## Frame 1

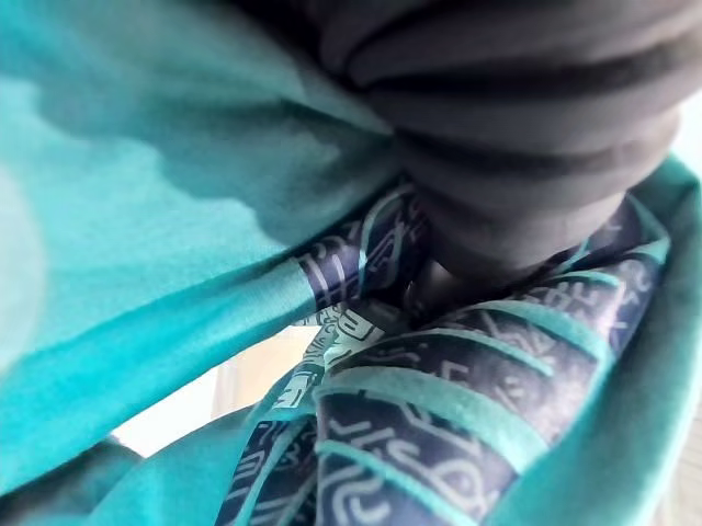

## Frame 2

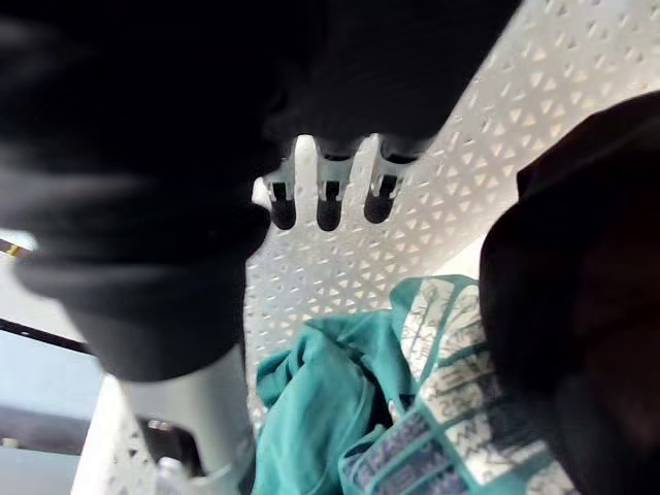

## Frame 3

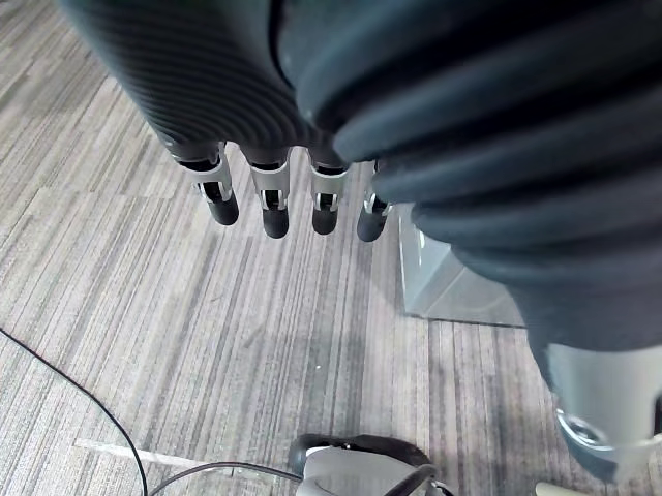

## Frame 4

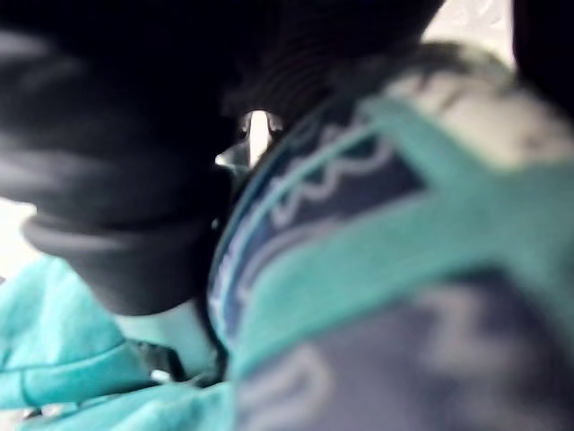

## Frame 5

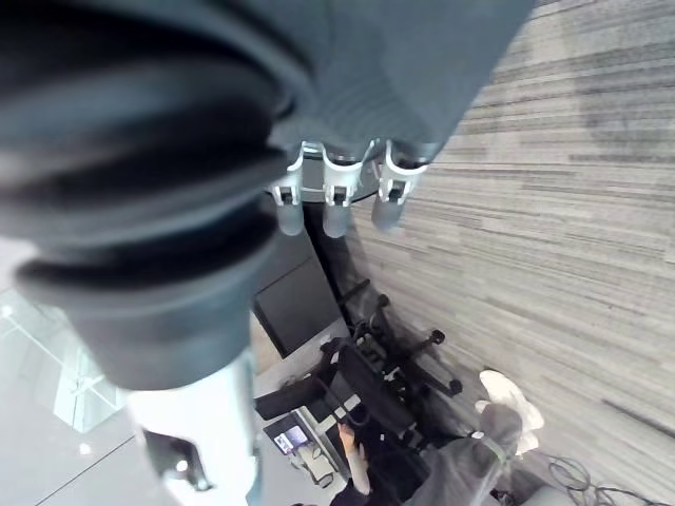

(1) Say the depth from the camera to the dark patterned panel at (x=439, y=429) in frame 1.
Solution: 5.3 cm
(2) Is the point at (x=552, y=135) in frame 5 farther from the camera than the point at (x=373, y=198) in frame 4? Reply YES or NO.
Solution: YES
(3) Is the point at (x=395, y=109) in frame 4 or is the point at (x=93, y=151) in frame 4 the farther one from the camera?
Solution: the point at (x=395, y=109) in frame 4
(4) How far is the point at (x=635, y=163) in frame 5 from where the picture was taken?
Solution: 52.7 cm
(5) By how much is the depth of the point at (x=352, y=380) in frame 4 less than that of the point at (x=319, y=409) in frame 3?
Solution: 40.3 cm
